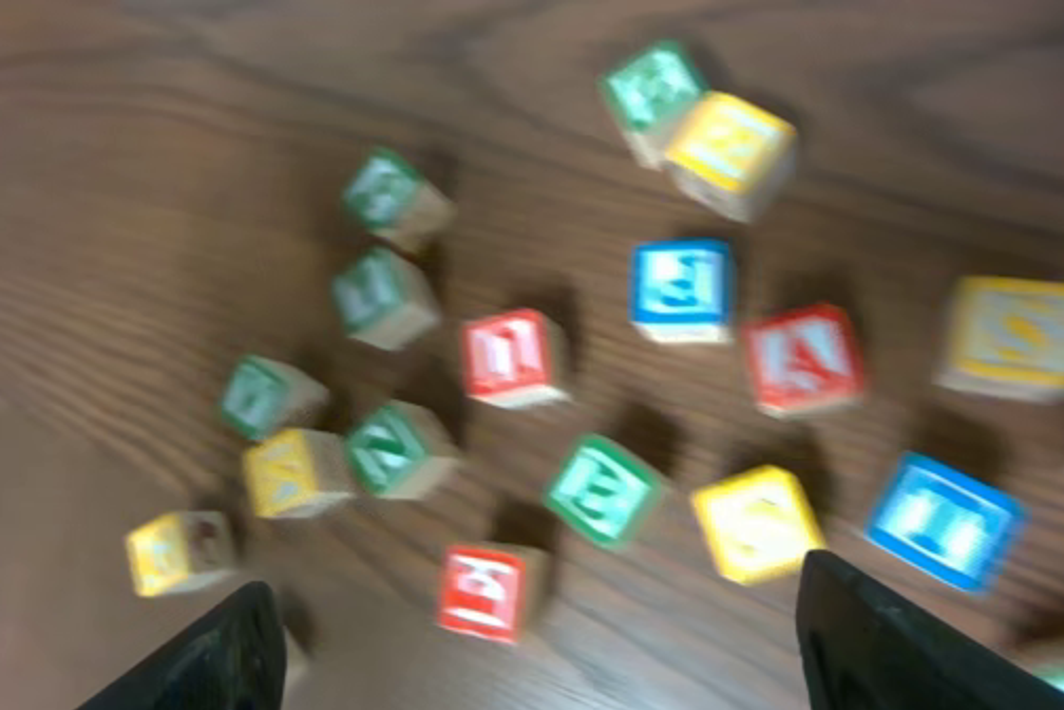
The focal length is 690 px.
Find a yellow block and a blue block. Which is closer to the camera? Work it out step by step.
Yellow block: pixel (752, 508), depth ≈ 21.9 cm
Blue block: pixel (944, 525), depth ≈ 19.8 cm
Depths: 19.8 < 21.9
Closer to the camera: blue block
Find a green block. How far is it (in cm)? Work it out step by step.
Position in the image: (602, 495)
Endpoints: (566, 465), (641, 519)
Size in pixels = √((641 - 566)² + (519 - 465)²) = 92 px
Real size ≈ 3.2 cm
Distance = focal length × real size / size in pixels = 690 × 3.2 / 92 = 24.0 cm
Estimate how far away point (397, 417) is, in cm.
27.4
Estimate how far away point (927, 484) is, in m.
0.202
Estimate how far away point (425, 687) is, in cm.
28.2
